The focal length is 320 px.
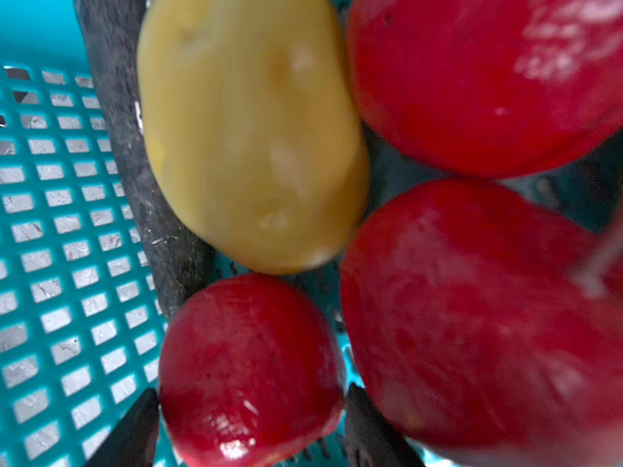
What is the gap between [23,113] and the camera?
106 millimetres

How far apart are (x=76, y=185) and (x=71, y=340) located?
0.189 feet

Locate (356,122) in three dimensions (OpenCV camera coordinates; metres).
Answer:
(0.011, -0.027, 0.084)

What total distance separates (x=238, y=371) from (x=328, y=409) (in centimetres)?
2.7

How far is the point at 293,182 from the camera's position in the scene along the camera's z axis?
8.0cm

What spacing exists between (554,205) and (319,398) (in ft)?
0.271

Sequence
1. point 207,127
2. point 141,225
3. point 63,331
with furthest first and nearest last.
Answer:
point 141,225
point 63,331
point 207,127

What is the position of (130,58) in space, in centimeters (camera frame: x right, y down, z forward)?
(-6.3, -5.7, 9.8)

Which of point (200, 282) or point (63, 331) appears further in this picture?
point (200, 282)

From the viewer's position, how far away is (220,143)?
0.246 ft

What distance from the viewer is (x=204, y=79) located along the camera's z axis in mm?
73

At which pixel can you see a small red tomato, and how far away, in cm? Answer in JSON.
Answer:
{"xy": [247, 371], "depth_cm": 7.7}

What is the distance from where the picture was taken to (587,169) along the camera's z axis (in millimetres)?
99

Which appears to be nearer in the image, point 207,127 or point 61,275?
point 207,127

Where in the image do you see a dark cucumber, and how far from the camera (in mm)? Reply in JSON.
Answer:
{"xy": [131, 146], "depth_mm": 109}

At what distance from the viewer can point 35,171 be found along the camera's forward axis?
104 mm

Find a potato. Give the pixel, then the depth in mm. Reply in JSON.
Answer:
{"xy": [247, 114], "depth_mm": 72}

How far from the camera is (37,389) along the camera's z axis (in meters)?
0.088

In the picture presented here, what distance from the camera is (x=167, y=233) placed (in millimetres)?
118

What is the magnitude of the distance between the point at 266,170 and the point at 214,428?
60 millimetres
